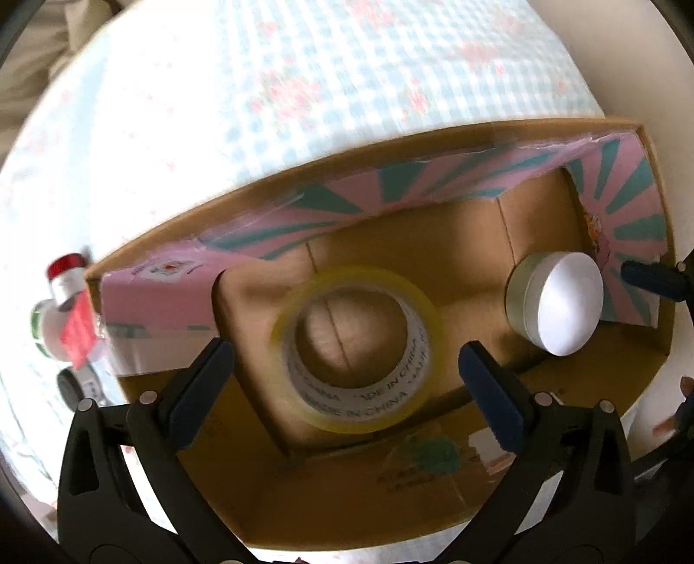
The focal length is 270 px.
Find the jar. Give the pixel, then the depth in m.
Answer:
[560, 304], 0.116 m

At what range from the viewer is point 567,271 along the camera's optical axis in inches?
4.71

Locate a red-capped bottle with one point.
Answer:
(65, 269)

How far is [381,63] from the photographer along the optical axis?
0.160 m

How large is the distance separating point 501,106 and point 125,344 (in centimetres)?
29.0

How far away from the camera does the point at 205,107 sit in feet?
0.562

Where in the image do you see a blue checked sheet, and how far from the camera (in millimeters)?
[304, 87], 165 millimeters

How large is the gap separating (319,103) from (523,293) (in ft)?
0.623

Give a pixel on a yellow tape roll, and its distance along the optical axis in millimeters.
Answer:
(354,349), 160 millimeters

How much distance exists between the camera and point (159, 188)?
17.6 cm

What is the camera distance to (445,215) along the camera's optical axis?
0.507ft

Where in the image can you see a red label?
(65,330)

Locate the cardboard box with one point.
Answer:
(391,152)

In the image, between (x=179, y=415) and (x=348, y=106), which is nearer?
(x=179, y=415)

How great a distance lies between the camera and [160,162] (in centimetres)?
17.5

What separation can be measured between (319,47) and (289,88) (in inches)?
2.06

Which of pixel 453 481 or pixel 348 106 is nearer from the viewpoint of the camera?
pixel 453 481

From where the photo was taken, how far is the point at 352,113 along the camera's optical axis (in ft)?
0.533

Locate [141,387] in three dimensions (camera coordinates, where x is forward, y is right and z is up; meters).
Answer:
(0.092, -0.098, -0.057)

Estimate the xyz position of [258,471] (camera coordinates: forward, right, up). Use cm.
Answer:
(14.2, -6.1, -14.4)

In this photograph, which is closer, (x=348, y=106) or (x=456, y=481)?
(x=456, y=481)

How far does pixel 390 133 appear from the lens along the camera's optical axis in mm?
161

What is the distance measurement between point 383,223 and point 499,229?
0.259 feet
